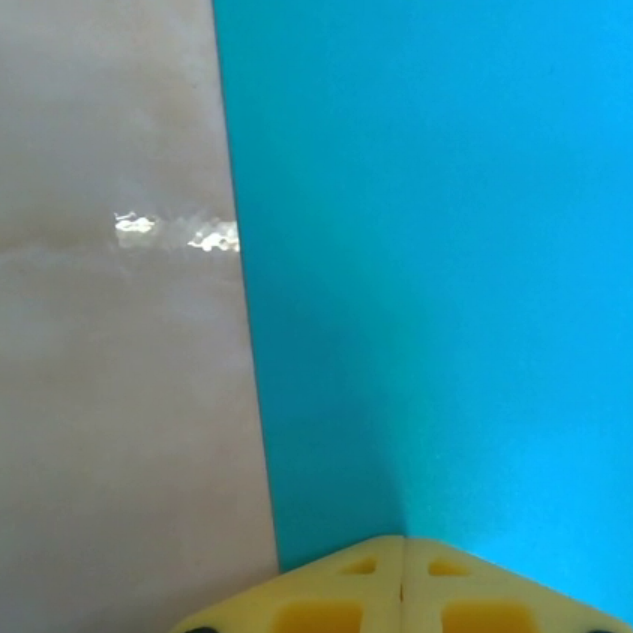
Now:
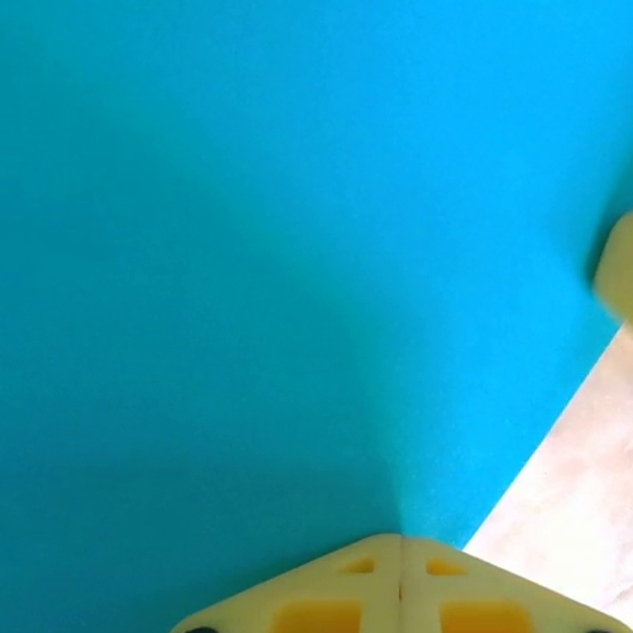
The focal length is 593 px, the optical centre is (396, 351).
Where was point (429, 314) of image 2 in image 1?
out of view
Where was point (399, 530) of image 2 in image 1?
moved
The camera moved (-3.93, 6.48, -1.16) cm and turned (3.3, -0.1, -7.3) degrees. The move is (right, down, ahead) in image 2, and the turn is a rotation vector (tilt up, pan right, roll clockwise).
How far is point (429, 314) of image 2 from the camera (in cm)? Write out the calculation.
Same point in image 1: out of view, so can't triangulate
Depth ≈ 8.4 cm
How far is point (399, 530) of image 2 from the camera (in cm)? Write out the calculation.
Same point in image 1: it moved, so can't triangulate
Depth ≈ 9.3 cm
